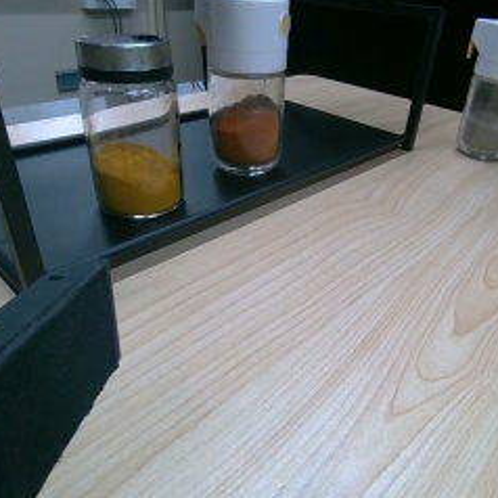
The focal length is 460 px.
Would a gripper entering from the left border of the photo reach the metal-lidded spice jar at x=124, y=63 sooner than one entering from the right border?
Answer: Yes.
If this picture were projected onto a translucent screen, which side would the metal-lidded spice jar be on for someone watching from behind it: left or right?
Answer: Right.
